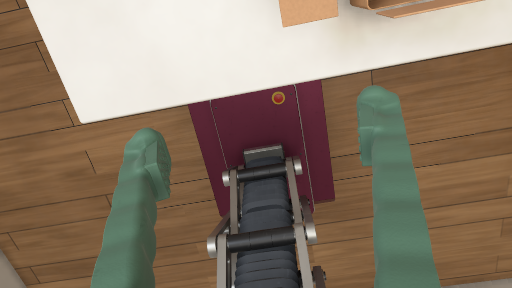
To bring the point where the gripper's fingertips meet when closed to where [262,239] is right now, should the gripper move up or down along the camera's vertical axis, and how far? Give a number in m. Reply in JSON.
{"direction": "down", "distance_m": 0.230}

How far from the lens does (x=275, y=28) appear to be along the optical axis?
66.0cm

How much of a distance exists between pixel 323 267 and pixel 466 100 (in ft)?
3.732

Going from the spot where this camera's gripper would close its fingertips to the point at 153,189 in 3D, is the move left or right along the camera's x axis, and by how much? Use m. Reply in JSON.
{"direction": "left", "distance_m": 0.045}

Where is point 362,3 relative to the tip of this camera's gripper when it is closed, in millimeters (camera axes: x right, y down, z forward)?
(173, -222, 378)

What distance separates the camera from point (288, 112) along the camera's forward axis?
124.5 centimetres

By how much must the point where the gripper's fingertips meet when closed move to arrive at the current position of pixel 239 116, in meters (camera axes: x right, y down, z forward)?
(-0.064, -0.095, 1.082)

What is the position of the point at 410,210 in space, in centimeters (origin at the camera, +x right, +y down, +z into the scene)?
(3.9, 1.7, 8.5)

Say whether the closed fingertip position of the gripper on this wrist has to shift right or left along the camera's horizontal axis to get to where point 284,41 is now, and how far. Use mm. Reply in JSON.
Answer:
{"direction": "right", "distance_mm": 55}

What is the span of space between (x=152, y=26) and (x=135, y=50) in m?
0.062

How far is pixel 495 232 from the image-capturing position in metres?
1.797

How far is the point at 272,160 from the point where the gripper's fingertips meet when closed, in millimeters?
1036

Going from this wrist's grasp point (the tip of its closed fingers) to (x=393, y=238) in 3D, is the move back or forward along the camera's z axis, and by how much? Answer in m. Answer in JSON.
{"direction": "back", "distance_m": 0.096}

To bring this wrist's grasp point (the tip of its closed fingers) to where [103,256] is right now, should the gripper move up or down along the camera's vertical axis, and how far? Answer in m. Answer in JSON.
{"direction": "down", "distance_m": 0.039}

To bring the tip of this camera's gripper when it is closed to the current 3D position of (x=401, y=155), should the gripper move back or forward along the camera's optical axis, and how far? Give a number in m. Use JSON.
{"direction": "back", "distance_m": 0.064}

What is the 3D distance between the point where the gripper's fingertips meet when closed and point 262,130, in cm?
110.5

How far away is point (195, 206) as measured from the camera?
175.7 cm

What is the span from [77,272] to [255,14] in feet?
6.435

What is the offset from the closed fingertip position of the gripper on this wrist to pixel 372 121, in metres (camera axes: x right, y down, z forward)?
(0.044, -0.001, -0.041)

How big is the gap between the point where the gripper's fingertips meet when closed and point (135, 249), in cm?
9.5
